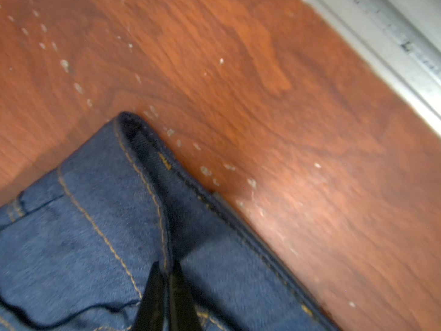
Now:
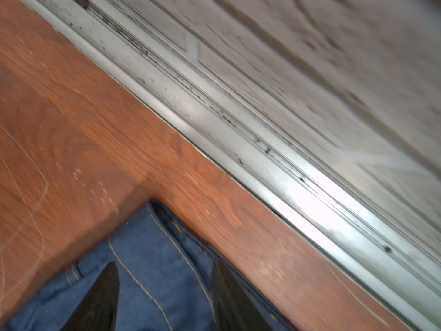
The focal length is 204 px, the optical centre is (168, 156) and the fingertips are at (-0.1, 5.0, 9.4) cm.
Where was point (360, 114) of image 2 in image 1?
out of view
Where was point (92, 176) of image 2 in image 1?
[20, 2]
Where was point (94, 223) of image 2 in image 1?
[34, 88]
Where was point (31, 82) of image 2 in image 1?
out of view
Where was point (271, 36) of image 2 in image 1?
out of view
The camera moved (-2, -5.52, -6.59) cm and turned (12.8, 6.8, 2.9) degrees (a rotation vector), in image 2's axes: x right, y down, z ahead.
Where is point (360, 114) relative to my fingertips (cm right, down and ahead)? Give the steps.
Match in image 1: out of view, so can't triangulate
Estimated depth: about 7.9 cm
Right of the camera = (x - centre x) * depth / focal length = (360 - 168) * 7.9 / 204 = 7.4 cm
Down from the camera = (y - centre y) * depth / focal length = (114 - 156) * 7.9 / 204 = -1.6 cm
From the fingertips = (right, down, depth) - fingertips = (7.4, -1.6, 7.9) - (-0.1, 5.0, 9.4) = (7.5, -6.6, -1.5) cm
Would the fingertips close on that exact spot? no
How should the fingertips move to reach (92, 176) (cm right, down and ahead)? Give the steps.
Match in image 1: (20, 2)
Lens distortion: small
Corrected for the turn = (20, 2) rotated by (-12.8, -6.8, -2.9) degrees = (-4, 61)
Shift in y = 61 - 176 = -115 px
Pixels from centre = 61 - 156 = -95 px
Depth = (focal length * move down - pixels from centre * move ahead) / shift = (204 * (-5.52) - (-95) * (-6.59)) / (-115) = (-1126.08 - 626.05) / (-115) = -1752.13 / (-115) = 15.2 cm
Right of the camera = (x - centre x) * depth / focal length = (92 - 168) * 15.2 / 204 = -5.7 cm
Down from the camera = (y - centre y) * depth / focal length = (176 - 156) * 15.2 / 204 = 1.5 cm
From the fingertips = (right, down, depth) - fingertips = (-5.7, 1.5, 15.2) - (-0.1, 5.0, 9.4) = (-5.6, -3.5, 5.8) cm
Would the fingertips close on that exact spot? no
